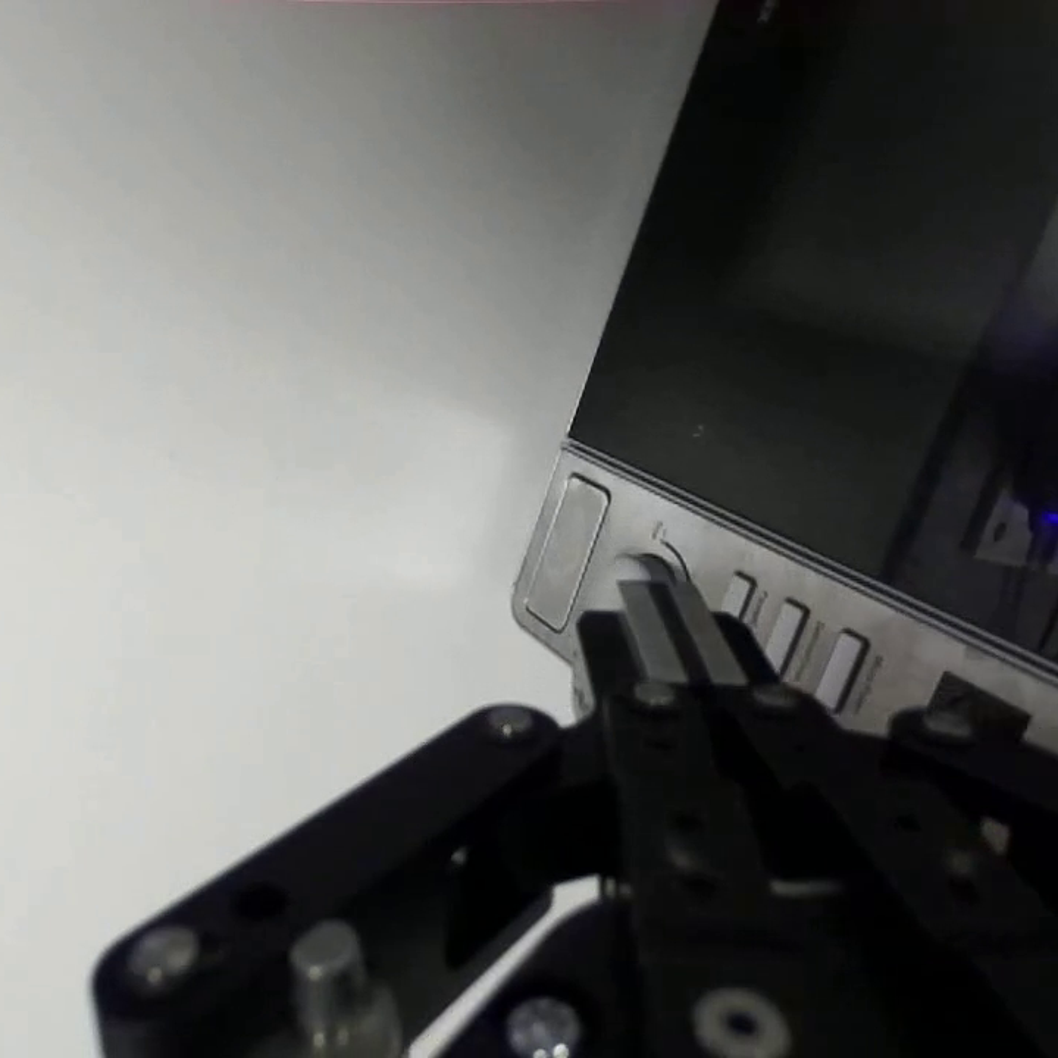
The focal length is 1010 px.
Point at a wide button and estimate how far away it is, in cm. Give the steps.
Location: (567, 550)
Endpoints: (541, 621), (590, 483)
Span in pixels = √((590 - 541)² + (621 - 483)²) = 146 px
Physical span ≈ 5.8 cm
Depth = focal length · physical span / span in pixels = 1010 · 5.8 / 146 = 40.1 cm
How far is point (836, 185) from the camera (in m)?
0.321
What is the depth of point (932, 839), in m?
0.094
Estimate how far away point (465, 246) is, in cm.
37.1
